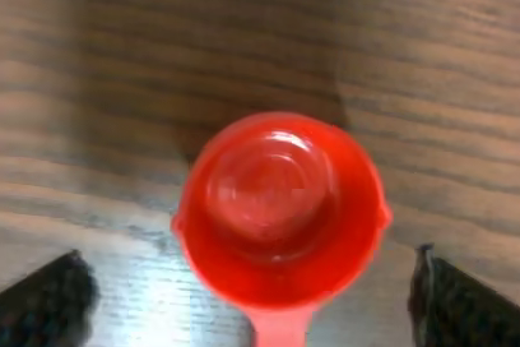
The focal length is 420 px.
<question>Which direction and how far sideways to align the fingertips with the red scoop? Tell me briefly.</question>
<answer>From here, 0.4 inches to the right.</answer>
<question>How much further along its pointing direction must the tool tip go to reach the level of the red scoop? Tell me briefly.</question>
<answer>The red scoop is 2.0 inches ahead.</answer>
